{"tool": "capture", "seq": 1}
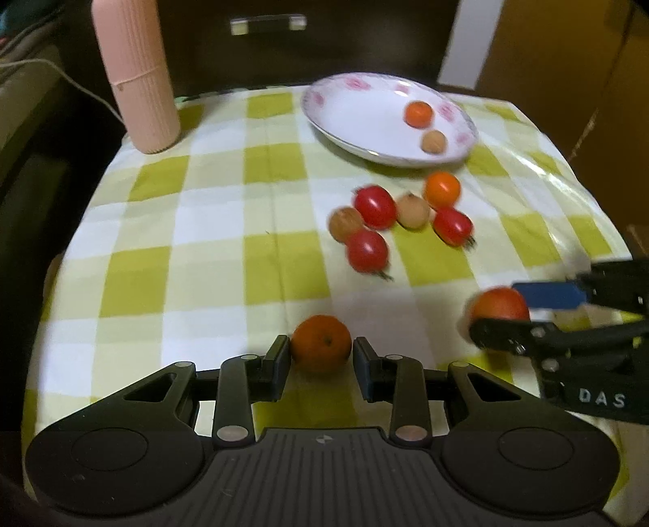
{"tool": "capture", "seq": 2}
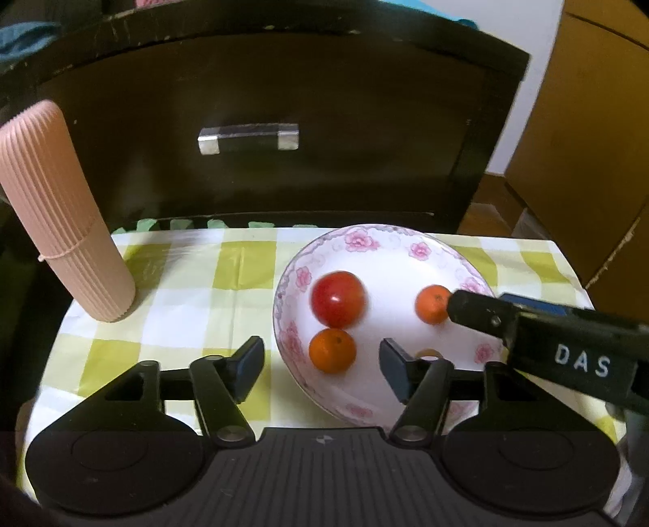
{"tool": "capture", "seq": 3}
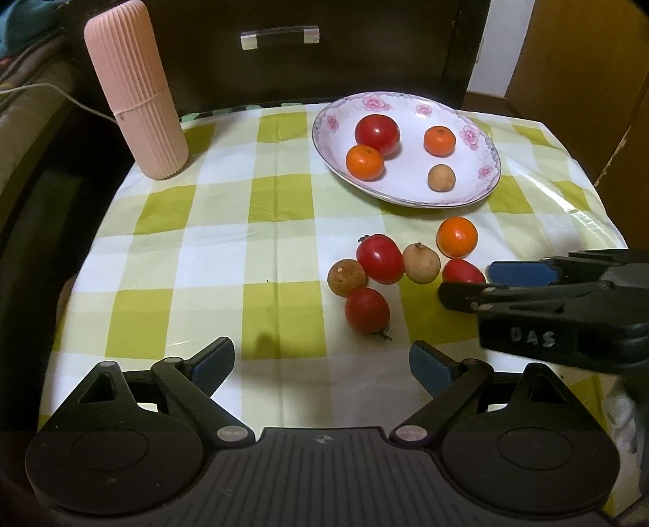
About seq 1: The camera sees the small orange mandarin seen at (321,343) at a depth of 5.6 inches.
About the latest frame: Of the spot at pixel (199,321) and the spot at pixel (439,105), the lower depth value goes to the spot at pixel (199,321).
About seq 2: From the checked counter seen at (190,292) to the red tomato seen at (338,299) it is 5.3 inches.
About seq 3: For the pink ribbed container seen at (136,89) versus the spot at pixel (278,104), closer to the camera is the pink ribbed container seen at (136,89).
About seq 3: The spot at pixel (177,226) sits 9.6 inches from the camera.
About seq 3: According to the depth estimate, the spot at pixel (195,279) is 8.6 inches from the camera.
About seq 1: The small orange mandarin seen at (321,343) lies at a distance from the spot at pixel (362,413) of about 2.1 inches.
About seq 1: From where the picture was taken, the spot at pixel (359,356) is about 4.9 inches away.
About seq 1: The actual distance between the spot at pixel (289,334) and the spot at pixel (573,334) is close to 6.1 inches.
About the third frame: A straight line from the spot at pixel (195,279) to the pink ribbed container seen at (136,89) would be 6.8 inches long.
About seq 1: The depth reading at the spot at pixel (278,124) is 11.8 inches.
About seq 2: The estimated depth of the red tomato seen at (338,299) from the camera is 8.6 inches.
